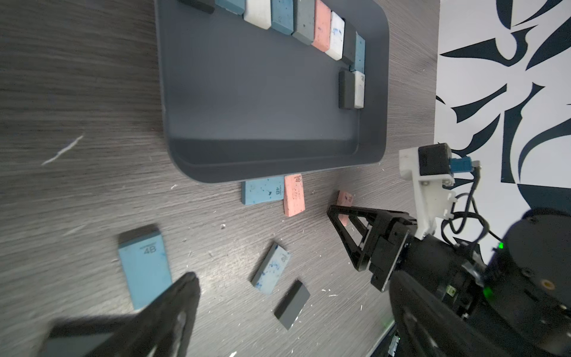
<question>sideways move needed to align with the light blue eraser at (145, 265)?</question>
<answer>Left: 10.2 centimeters</answer>
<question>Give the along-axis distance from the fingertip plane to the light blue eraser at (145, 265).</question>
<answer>3.5 centimeters</answer>
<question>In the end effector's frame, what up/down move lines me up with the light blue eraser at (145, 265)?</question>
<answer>Down: 3.1 centimeters</answer>
